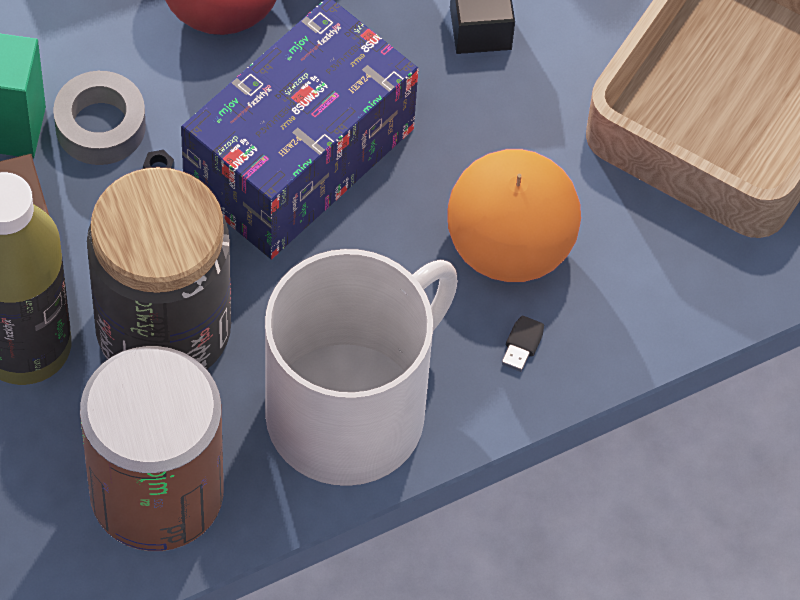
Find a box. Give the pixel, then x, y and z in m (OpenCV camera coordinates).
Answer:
(301, 125), at (-0.056, -0.099, 1.836)

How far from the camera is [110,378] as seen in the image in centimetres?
171.0

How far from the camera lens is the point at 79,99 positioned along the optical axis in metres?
1.905

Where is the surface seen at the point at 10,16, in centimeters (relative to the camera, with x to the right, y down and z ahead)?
(-23.3, -17.0, 194.6)

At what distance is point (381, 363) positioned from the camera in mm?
1839

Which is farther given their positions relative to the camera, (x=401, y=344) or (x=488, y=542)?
(x=488, y=542)

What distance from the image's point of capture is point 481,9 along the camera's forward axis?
6.298 ft

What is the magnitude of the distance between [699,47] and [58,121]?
386 mm

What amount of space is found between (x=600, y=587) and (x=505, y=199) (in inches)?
27.81

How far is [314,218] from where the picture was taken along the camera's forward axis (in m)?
1.884

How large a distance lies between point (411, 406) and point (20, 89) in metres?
0.292

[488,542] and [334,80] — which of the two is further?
[488,542]

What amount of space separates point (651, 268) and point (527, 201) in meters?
0.103

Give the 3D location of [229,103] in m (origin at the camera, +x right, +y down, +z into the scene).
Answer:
(-0.097, -0.111, 1.841)

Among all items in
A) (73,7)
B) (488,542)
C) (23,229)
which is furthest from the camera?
(488,542)

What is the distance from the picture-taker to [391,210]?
189.2cm

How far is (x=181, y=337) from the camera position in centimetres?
178.1

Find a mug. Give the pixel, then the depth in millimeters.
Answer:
(351,348), 1843 millimeters

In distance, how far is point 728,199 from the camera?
1.870 meters
